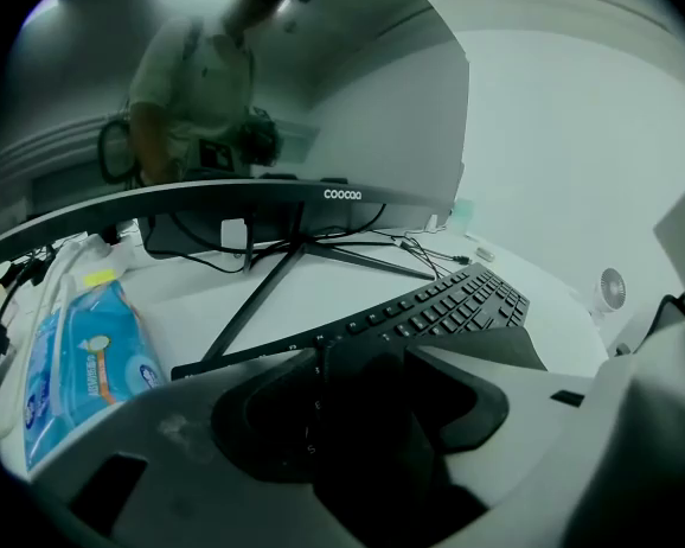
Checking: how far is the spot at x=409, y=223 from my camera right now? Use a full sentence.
From the viewpoint of this photo, the spot at x=409, y=223 is 18.6 inches away.
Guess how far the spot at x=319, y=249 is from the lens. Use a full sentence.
The camera's distance to the spot at x=319, y=249 comes out to 9.8 inches.
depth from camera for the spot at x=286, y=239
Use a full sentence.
The spot at x=286, y=239 appears at a camera distance of 10.9 inches.
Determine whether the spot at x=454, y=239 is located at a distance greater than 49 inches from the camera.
No.
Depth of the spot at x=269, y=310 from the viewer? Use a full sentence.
In camera coordinates, the spot at x=269, y=310 has a depth of 6.5 inches.
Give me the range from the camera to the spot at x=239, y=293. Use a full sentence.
The z-distance from the camera to the spot at x=239, y=293 is 7.0 inches.
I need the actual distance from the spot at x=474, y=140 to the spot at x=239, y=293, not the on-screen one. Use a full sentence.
The vector from the spot at x=474, y=140 to the spot at x=239, y=293 has a length of 37.5 inches.
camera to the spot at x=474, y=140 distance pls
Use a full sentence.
Seen from the camera, the spot at x=474, y=140 lies at a depth of 20.6 inches.
